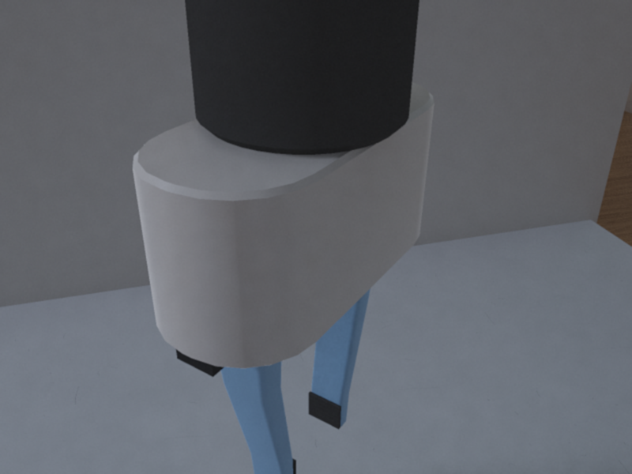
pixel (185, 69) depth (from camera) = 0.651 m
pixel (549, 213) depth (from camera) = 0.887 m
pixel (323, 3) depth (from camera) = 0.154 m
